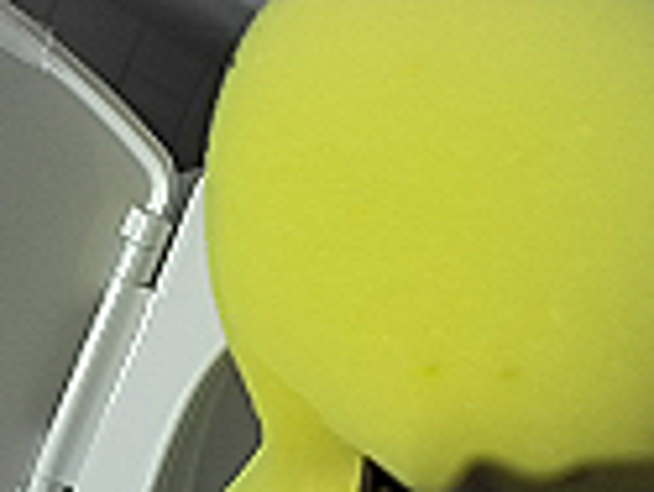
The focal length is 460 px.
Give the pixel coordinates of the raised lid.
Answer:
(2, 238)

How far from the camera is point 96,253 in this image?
294mm

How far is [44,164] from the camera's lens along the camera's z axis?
270 millimetres

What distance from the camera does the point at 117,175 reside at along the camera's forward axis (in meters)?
0.29

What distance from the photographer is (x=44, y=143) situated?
26.7 cm

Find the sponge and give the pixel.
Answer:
(489, 238)

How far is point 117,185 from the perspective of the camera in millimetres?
291

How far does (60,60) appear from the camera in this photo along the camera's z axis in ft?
0.82

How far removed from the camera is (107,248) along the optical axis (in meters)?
0.30

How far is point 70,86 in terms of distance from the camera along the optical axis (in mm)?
259
